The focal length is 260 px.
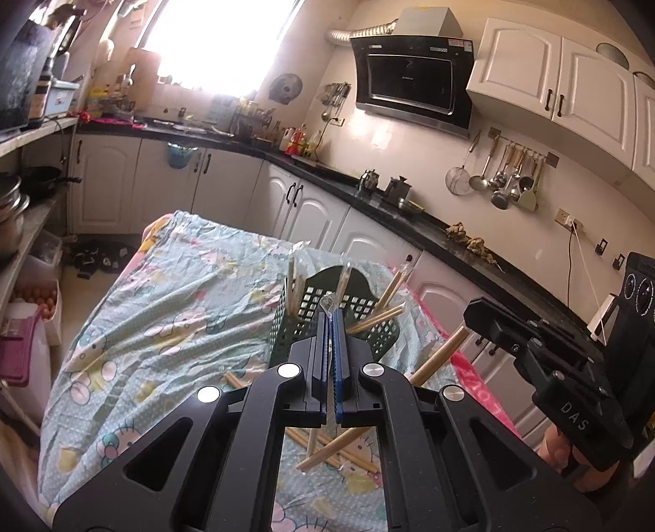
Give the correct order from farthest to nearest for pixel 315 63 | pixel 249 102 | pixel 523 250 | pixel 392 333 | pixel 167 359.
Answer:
pixel 315 63 → pixel 249 102 → pixel 523 250 → pixel 392 333 → pixel 167 359

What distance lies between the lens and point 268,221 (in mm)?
1539

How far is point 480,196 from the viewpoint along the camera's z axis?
1.164 metres

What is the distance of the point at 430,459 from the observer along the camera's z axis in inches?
1.69

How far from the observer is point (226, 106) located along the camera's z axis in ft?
5.249

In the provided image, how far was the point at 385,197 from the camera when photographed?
4.560 feet

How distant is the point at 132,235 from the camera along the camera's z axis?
1.219 meters

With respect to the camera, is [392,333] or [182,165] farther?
[182,165]

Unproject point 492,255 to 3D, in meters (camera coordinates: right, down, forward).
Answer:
(0.841, -0.049, 1.107)

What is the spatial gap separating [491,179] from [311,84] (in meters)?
1.766

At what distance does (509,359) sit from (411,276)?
0.480m

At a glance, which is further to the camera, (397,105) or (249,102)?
(249,102)

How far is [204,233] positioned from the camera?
62.1 cm

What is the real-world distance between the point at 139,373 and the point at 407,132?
173.5 cm

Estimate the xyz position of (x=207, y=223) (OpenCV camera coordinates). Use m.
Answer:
(-0.344, -0.122, 0.671)

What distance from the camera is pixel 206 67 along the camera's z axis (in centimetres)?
134.5

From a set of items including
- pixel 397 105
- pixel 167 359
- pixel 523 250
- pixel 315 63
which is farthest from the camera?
pixel 315 63

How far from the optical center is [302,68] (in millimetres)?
1758

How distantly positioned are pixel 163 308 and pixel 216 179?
4.251ft

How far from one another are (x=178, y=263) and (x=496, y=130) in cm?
156.6

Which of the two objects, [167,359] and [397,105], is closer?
[167,359]

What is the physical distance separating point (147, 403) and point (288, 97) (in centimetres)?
230.4

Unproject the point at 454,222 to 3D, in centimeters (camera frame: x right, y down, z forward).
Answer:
(70.6, -24.1, 127.9)
